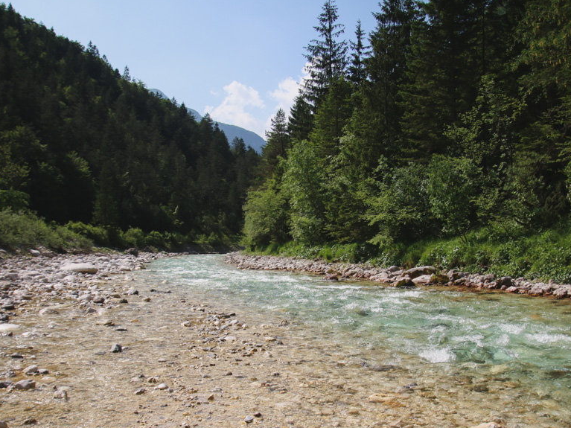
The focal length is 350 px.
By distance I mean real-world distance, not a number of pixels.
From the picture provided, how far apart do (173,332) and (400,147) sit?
19401 millimetres

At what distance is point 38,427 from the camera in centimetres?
329

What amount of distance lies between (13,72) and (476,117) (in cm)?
8485

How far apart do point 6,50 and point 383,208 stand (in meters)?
86.7

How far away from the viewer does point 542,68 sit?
1615 cm

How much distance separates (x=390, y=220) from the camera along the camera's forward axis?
58.2 feet

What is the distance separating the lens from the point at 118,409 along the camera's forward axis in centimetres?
378

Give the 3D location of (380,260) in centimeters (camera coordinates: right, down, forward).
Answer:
(506, 247, 1819)

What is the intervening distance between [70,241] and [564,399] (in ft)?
128

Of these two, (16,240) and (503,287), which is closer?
(503,287)

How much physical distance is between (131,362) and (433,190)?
15.1 meters

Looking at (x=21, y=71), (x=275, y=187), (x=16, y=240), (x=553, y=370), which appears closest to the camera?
(x=553, y=370)

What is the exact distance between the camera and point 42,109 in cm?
6841

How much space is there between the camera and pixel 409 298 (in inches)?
407

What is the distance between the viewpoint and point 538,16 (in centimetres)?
1437

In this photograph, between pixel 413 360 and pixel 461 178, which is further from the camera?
pixel 461 178

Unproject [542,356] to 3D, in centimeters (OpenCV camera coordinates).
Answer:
(404, 225, 525)

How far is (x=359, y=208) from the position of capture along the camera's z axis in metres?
20.9

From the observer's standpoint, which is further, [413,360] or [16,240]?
[16,240]

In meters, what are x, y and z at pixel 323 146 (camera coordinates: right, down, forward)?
(3.31, -5.80, 29.91)

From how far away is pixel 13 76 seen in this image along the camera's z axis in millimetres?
69289

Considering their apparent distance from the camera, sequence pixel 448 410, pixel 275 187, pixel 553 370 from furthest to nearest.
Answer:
pixel 275 187 → pixel 553 370 → pixel 448 410

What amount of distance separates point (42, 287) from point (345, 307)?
32.6 feet
